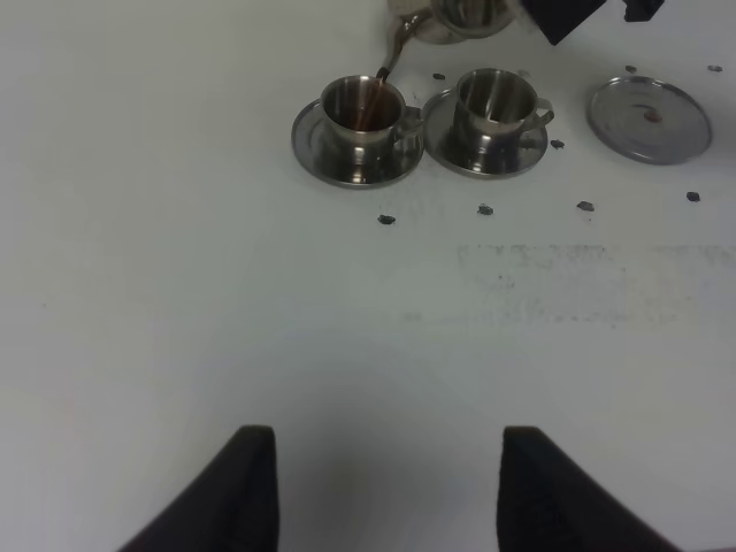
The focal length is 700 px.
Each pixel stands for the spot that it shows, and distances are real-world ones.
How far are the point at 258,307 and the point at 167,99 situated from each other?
18.6 cm

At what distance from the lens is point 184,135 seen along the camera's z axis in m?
0.460

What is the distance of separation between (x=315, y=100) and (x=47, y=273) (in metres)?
0.210

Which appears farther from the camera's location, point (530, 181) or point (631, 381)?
point (530, 181)

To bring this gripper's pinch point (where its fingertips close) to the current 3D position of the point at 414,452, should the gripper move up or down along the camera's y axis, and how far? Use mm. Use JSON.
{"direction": "down", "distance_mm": 53}

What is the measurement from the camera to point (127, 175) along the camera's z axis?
43.3cm

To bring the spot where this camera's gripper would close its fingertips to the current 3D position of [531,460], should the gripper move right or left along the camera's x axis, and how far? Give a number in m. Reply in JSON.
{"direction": "right", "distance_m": 0.020}

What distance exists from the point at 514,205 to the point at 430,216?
5.6cm

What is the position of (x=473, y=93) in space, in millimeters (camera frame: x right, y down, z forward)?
(65, -123, 461)

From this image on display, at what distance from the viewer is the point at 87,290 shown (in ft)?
1.241

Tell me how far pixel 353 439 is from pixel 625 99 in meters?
0.332

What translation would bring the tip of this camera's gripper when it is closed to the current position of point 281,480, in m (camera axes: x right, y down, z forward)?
(-0.046, 0.062, 0.198)

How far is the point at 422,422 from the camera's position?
0.346 metres

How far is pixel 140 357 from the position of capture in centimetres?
35.6

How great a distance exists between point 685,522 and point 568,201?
205mm

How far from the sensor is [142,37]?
0.516m

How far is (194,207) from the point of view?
16.59 inches

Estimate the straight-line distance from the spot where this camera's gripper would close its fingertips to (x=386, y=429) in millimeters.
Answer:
223

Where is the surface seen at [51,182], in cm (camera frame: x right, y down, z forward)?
(-19.5, -5.9, 42.5)

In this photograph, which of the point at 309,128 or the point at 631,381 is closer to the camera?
the point at 631,381

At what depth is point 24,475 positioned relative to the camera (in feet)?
1.029

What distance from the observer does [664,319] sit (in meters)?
0.399

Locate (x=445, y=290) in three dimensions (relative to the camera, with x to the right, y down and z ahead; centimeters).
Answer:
(4.1, 0.6, 39.9)

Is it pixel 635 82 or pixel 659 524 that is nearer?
pixel 659 524

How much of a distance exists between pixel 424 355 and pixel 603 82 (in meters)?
0.286

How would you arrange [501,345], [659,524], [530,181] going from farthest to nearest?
[530,181] > [501,345] > [659,524]

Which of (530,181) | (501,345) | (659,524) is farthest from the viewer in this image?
(530,181)
